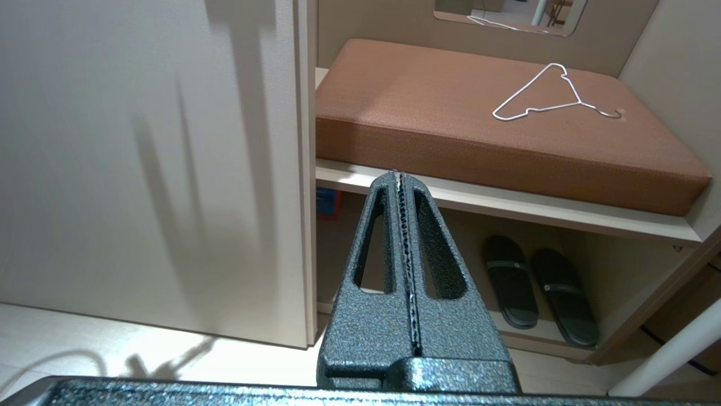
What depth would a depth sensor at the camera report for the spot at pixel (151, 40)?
About 41.8 cm
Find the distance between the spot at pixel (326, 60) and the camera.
About 98.4 cm
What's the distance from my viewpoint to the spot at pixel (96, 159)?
About 53.6 cm
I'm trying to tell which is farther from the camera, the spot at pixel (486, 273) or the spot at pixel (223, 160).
The spot at pixel (486, 273)
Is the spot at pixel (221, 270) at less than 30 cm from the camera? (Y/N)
N
